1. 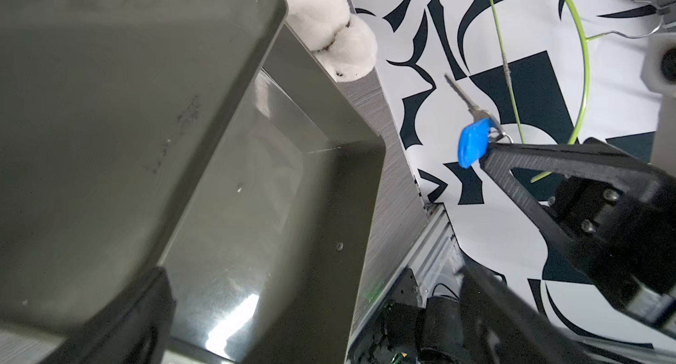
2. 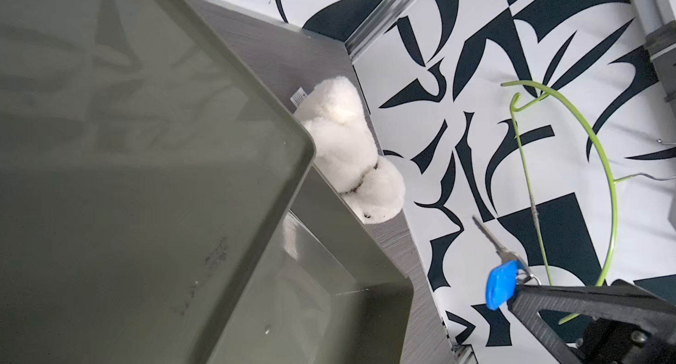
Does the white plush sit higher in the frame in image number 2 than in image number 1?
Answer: No.
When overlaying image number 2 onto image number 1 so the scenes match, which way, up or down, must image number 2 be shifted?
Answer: Up.
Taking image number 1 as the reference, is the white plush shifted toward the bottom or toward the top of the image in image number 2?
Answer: Toward the bottom.
